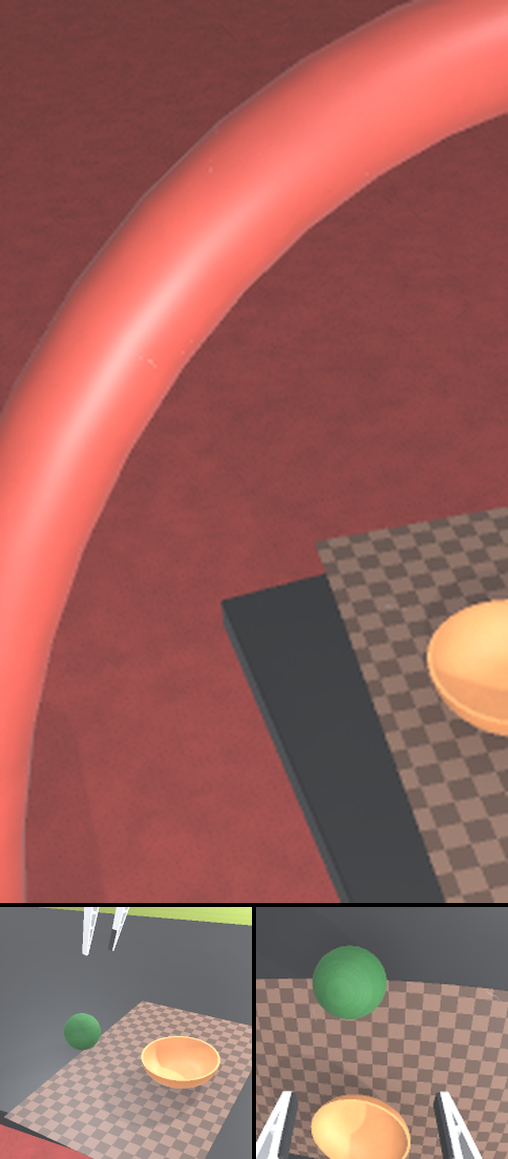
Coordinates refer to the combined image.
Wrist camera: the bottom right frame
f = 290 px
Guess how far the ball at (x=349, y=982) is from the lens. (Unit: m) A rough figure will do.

0.21 m

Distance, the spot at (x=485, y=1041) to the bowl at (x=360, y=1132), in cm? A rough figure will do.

19 cm

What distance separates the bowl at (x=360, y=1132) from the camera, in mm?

348 mm

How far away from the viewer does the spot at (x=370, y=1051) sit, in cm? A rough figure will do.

30 cm

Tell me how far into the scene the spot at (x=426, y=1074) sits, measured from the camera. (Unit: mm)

302 mm

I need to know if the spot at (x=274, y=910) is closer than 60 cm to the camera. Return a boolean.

True

